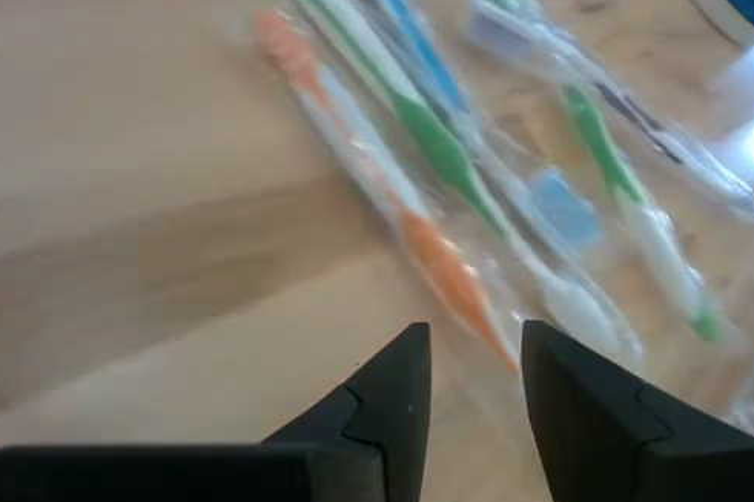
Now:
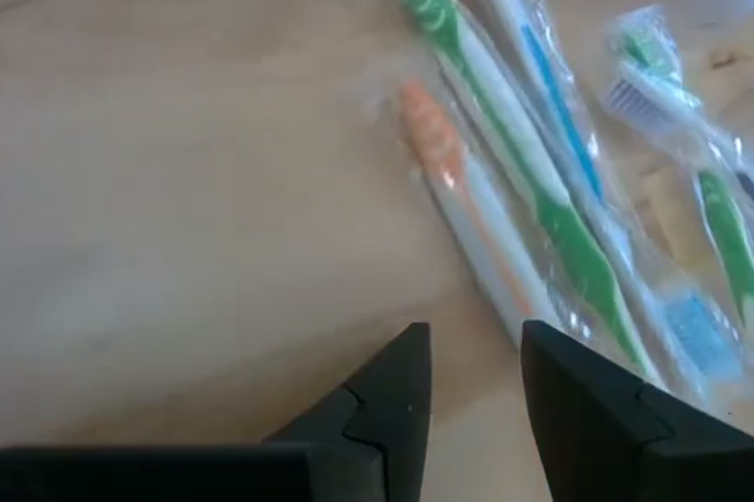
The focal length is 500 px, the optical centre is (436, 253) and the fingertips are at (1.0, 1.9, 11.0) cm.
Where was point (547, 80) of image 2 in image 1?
[399, 10]
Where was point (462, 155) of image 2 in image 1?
[318, 69]
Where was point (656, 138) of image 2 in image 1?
[517, 60]
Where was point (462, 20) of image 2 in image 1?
out of view
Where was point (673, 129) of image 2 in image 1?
[530, 50]
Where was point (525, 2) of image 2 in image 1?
out of view
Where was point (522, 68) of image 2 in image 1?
[373, 1]
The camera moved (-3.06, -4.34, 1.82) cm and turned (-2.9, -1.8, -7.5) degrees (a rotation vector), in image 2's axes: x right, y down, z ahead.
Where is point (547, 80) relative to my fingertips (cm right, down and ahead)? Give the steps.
In image 1: (399, 10)
Lens distortion: small
With the camera's turn undone = (399, 10) rotated by (2.9, 1.8, 7.5) degrees = (448, -24)
Parallax in y = -24 - 80 = -104 px
Pixels from centre = -24 - 253 = -277 px
Depth = (focal length · move down - pixels from centre · move ahead) / parallax = (500 · (-4.34) - (-277) · 1.82) / (-104) = (-2170 - (-504.14)) / (-104) = -1665.86 / (-104) = 16.0 cm
Right of the camera = (x - centre x) · depth / focal length = (547 - 436) · 16.0 / 500 = 3.6 cm
Down from the camera = (y - centre y) · depth / focal length = (80 - 253) · 16.0 / 500 = -5.5 cm
Offset = (right, down, depth) - fingertips = (3.6, -5.5, 16.0) - (1.0, 1.9, 11.0) = (2.6, -7.4, 5.0) cm
Between the fingers? no
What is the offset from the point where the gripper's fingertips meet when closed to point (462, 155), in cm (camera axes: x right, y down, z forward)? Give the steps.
In image 1: (318, 69)
Lens distortion: small
With the camera's turn undone = (318, 69) rotated by (2.9, 1.8, 7.5) degrees = (359, 28)
Parallax in y = 28 - 155 = -127 px
Pixels from centre = 28 - 253 = -225 px
Depth = (focal length · move down - pixels from centre · move ahead) / parallax = (500 · (-4.34) - (-225) · 1.82) / (-127) = (-2170 - (-409.5)) / (-127) = -1760.5 / (-127) = 13.9 cm
Right of the camera = (x - centre x) · depth / focal length = (462 - 436) · 13.9 / 500 = 0.7 cm
Down from the camera = (y - centre y) · depth / focal length = (155 - 253) · 13.9 / 500 = -2.7 cm
Offset = (right, down, depth) - fingertips = (0.7, -2.7, 13.9) - (1.0, 1.9, 11.0) = (-0.3, -4.6, 2.9) cm
Between the fingers? no
